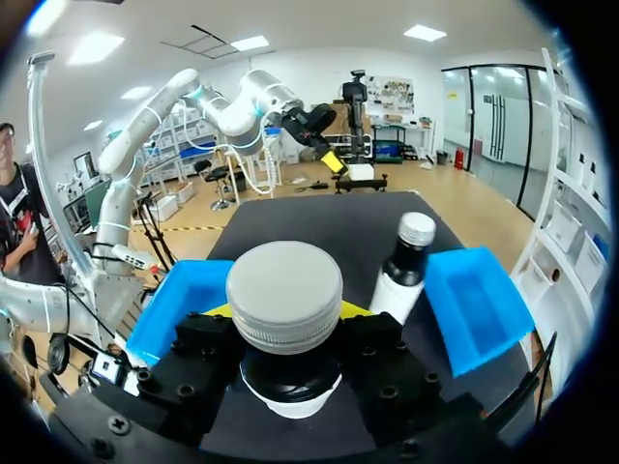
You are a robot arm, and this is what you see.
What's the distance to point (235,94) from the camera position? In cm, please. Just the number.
350.8

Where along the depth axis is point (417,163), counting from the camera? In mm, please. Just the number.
3449

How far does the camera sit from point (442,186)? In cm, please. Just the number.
254.5

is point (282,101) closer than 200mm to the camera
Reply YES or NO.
NO

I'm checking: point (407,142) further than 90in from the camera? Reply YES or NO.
YES

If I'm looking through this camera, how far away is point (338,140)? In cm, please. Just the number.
348.3

